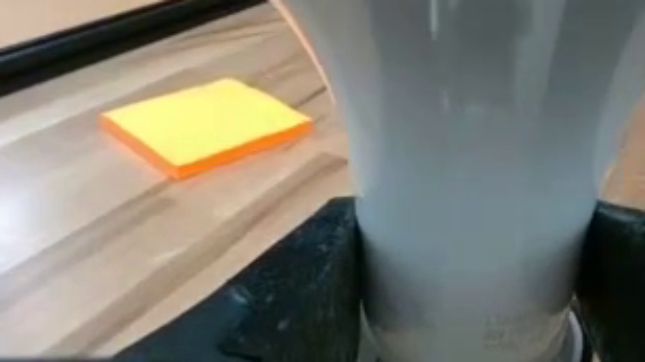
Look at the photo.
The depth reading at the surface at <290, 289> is 2.9 inches.
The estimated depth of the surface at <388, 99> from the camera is 2.9 inches.
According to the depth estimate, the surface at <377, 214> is 3.5 inches from the camera.
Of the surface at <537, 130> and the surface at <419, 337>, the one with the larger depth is the surface at <419, 337>.
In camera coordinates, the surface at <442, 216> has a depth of 3.3 inches.
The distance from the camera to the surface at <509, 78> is 2.7 inches.
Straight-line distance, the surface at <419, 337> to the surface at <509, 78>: 1.7 inches.
